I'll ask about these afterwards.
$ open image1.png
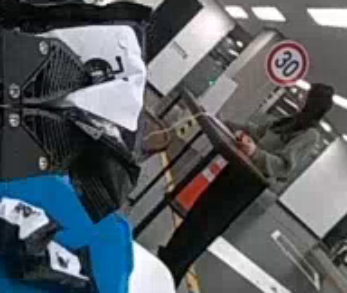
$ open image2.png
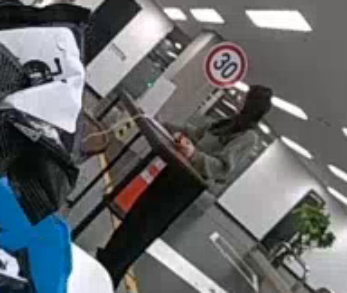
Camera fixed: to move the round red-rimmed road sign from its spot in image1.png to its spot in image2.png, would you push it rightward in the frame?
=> no
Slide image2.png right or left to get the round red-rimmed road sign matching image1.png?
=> right
